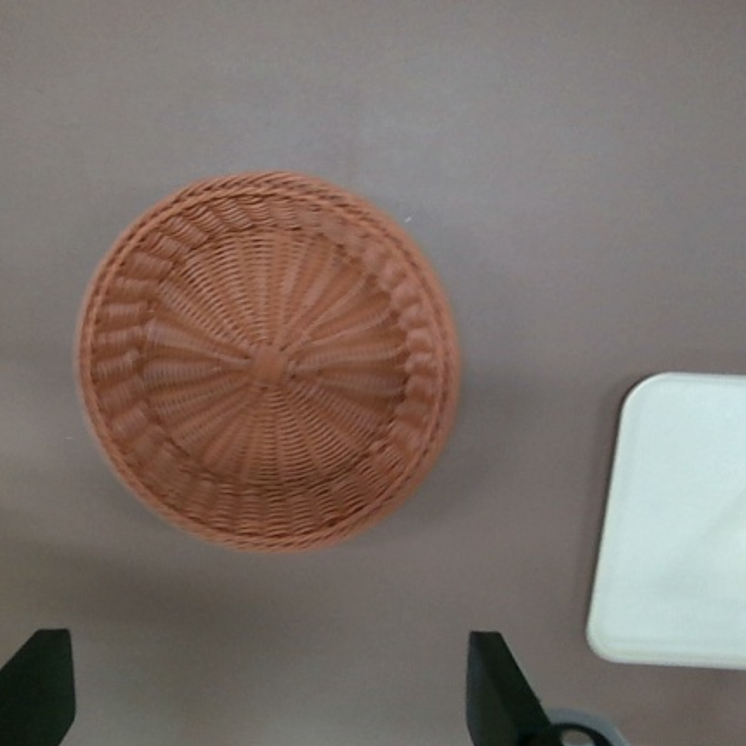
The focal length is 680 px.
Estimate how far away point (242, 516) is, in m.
0.56
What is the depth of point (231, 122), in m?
0.52
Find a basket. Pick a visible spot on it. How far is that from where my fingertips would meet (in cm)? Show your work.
Where the fingertips would meet: at (275, 641), depth: about 16.3 cm
Basket: at (266, 359), depth: about 55.1 cm
Forward = object depth - fingertip depth = 55.1 - 16.3 = 38.8 cm
Right of the fingertips: about -3.6 cm
Down from the fingertips: about -10.6 cm
Total distance = sqrt(forward^2 + right^2 + down^2) = sqrt(38.8^2 + (-3.6)^2 + (-10.6)^2) = 40.4 cm
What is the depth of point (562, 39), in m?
0.49
